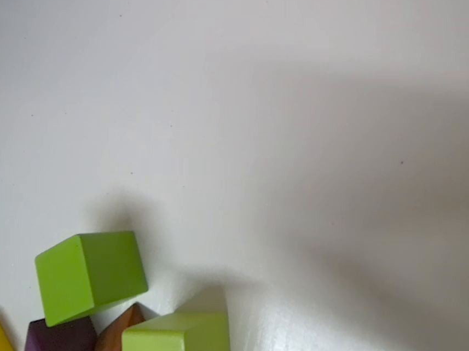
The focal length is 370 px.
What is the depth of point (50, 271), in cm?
15.8
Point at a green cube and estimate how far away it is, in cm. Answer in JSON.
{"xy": [92, 271], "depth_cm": 15.3}
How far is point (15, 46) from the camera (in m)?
0.22
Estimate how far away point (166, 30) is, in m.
0.18
